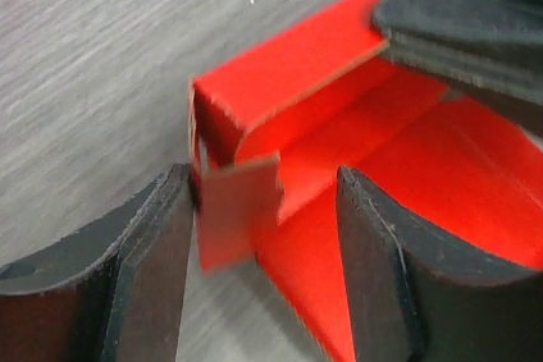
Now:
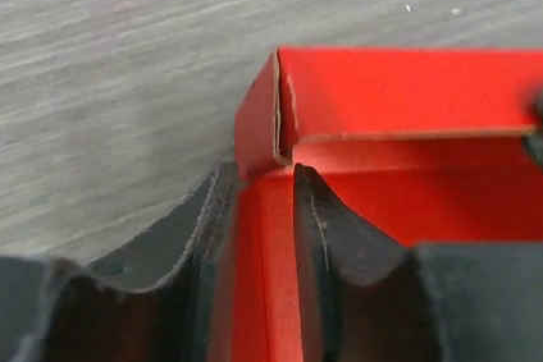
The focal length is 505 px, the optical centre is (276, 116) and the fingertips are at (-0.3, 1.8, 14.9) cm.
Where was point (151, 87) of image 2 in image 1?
[56, 144]
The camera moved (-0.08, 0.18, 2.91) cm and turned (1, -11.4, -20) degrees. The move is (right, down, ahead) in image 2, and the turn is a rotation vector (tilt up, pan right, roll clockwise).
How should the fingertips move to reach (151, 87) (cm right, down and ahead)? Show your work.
In image 1: (56, 144)
Lens distortion: small, but the parallax is too slight for a reliable depth
Depth by eye ≈ 18.9 cm
Right of the camera = (x - centre x) * depth / focal length = (151 - 276) * 18.9 / 505 = -4.7 cm
Down from the camera = (y - centre y) * depth / focal length = (87 - 116) * 18.9 / 505 = -1.1 cm
Offset = (right, down, depth) - fingertips = (-4.7, -1.1, 18.9) - (-0.3, 1.8, 14.9) = (-4.4, -2.9, 4.0) cm
Between the fingers? no
